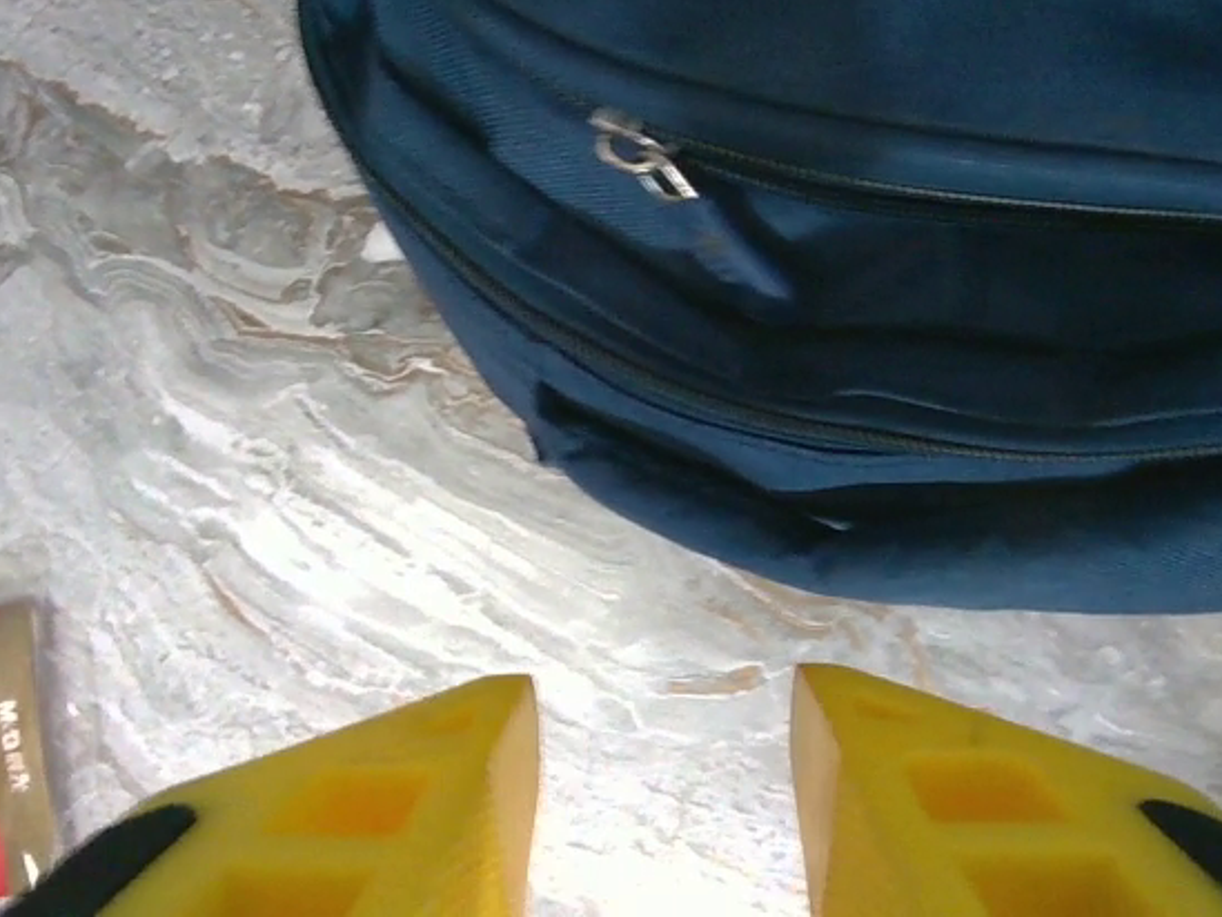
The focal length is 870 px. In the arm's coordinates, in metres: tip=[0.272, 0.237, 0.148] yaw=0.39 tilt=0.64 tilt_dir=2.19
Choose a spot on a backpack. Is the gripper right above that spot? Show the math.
Backpack: at (938, 359)
Where the gripper would land: (753, 605)
Error right in the picture: about 0.039 m
Error up in the picture: about 0.049 m
Picture right, in the arm's axes = (cos(yaw), sin(yaw)) = (cos(0.39), sin(0.39)) = (0.925, 0.380)
Picture up, in the arm's axes = (-sin(yaw), cos(yaw)) = (-0.380, 0.925)
Move = error right * picture right + error up * picture up = 0.039 * (0.925, 0.380) + 0.049 * (-0.380, 0.925) = (0.017, 0.060) m
Target = tip + move = (0.272, 0.237) + (0.017, 0.060) = (0.289, 0.297) m
Distance to move = sqrt(0.017^2 + 0.060^2) = 0.062 m
Lined up (within 0.02 m)? 0.062 >= 0.02, so no
